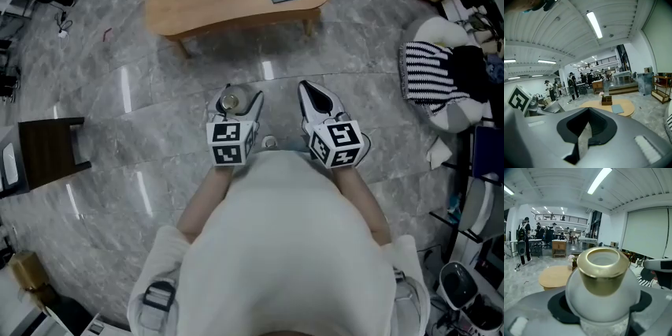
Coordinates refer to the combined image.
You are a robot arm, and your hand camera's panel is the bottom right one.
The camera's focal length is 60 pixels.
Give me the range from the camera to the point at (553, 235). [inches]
121.6 in

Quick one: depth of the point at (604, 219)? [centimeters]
310.4 cm

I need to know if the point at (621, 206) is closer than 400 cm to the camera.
yes

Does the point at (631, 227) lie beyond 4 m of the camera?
no

